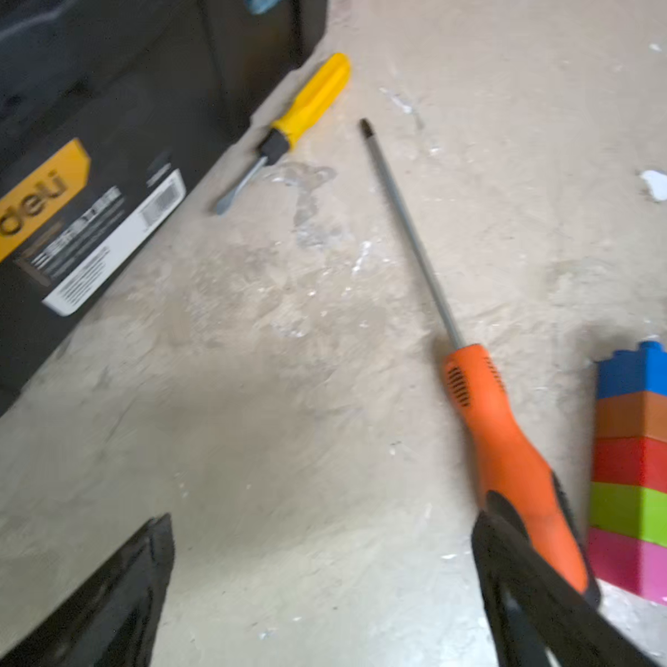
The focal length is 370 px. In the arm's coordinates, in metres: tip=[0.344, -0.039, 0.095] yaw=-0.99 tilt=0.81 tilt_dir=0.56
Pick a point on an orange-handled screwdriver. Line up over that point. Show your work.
Orange-handled screwdriver: at (508, 449)
Going straight down, the gripper lands at: (325, 506)
Gap right in the picture ≈ 0.078 m
Gap up in the picture ≈ 0.023 m
Picture right, in the arm's axes = (cos(yaw), sin(yaw)) = (cos(-0.99), sin(-0.99)) = (0.549, -0.836)
Picture up, in the arm's axes = (-sin(yaw), cos(yaw)) = (0.836, 0.549)
Move = gap right · picture right + gap up · picture up = 0.078 · (0.549, -0.836) + 0.023 · (0.836, 0.549) = (0.062, -0.053) m
Target = tip + move = (0.344, -0.039) + (0.062, -0.053) = (0.406, -0.092) m
Distance to move = √(0.062² + (-0.053)²) = 0.082 m
Lined up before moving (within 0.02 m)? 0.082 ≥ 0.02, so no
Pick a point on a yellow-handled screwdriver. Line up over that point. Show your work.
Yellow-handled screwdriver: at (306, 105)
Going straight down, the gripper lands at: (325, 506)
Gap right in the picture ≈ -0.011 m
Gap up in the picture ≈ 0.207 m
Picture right, in the arm's axes = (cos(yaw), sin(yaw)) = (cos(-0.99), sin(-0.99)) = (0.549, -0.836)
Picture up, in the arm's axes = (-sin(yaw), cos(yaw)) = (0.836, 0.549)
Move = gap right · picture right + gap up · picture up = -0.011 · (0.549, -0.836) + 0.207 · (0.836, 0.549) = (0.167, 0.123) m
Target = tip + move = (0.344, -0.039) + (0.167, 0.123) = (0.511, 0.084) m
Distance to move = √(0.167² + 0.123²) = 0.207 m
Lined up before moving (within 0.02 m)? 0.207 ≥ 0.02, so no
